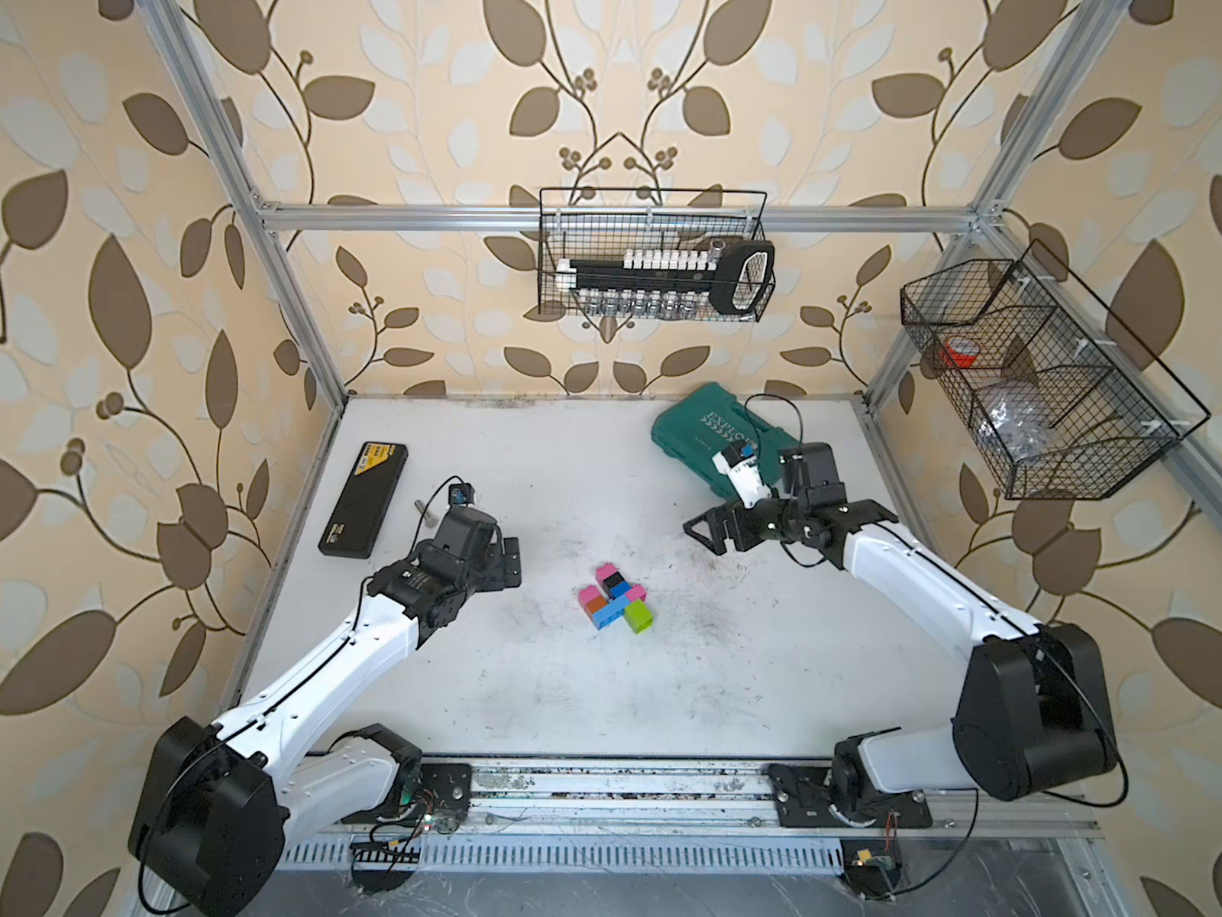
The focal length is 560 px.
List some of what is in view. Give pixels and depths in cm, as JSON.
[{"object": "red tape roll", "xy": [961, 350], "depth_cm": 81.6}, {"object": "clear plastic bag", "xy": [1012, 413], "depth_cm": 73.1}, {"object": "black socket holder tool", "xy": [735, 277], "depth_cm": 84.9}]
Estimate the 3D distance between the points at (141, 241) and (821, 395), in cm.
123.9
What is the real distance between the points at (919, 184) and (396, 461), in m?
1.025
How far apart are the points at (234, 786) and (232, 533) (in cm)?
61.0
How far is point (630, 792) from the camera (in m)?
0.766
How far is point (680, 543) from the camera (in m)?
1.004
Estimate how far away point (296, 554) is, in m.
1.006
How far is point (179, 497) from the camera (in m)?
0.782
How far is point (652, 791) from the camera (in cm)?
76.5
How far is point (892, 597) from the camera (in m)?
0.561
